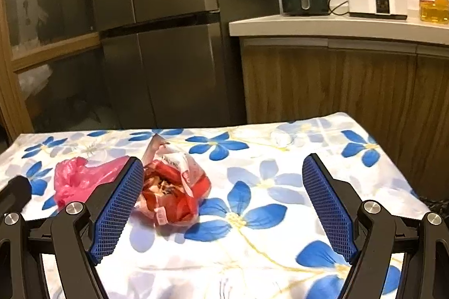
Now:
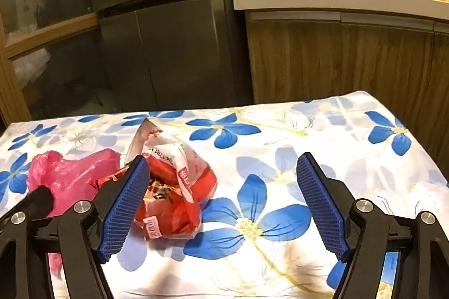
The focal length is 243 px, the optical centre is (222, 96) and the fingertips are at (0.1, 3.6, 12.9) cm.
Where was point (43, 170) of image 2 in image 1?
[72, 171]
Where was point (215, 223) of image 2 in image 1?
[209, 216]
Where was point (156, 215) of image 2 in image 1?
[164, 206]
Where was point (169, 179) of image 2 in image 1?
[174, 180]
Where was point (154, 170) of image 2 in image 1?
[163, 173]
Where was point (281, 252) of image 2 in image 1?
[259, 237]
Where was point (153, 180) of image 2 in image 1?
[162, 180]
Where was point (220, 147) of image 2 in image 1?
[214, 160]
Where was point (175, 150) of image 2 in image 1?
[180, 157]
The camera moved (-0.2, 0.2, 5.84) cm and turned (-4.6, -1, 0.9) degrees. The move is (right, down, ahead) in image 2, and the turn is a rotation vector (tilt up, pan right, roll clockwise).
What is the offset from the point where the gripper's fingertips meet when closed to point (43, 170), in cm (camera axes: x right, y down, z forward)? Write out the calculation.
Same point in image 1: (72, 171)
Lens distortion: too large to triangulate
Depth ≈ 14.4 cm
Right of the camera ≈ -14.0 cm
Down from the camera ≈ 5.8 cm
Offset = (right, down, depth) - fingertips = (-14.0, 5.8, 14.4) - (0.1, 3.6, 12.9) = (-14.1, 2.2, 1.5) cm
Between the fingers? no
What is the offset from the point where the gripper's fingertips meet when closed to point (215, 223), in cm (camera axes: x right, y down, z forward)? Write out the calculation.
Same point in image 1: (209, 216)
Lens distortion: significant, but it mostly cancels in the depth
With the camera's turn undone = (209, 216) rotated by (4.6, 1, -0.9) degrees = (215, 193)
Shift in y = 193 - 223 = -30 px
Pixels from centre = 193 - 96 = 97 px
Depth = (focal length * move down - pixels from centre * move ahead) / shift = (243 * 0.2 - 97 * 5.84) / (-30) = (48.6 - 566.48) / (-30) = -517.88 / (-30) = 17.3 cm
Right of the camera ≈ -0.6 cm
Down from the camera ≈ 10.1 cm
Offset = (right, down, depth) - fingertips = (-0.6, 10.1, 17.3) - (0.1, 3.6, 12.9) = (-0.7, 6.5, 4.4) cm
Between the fingers? no
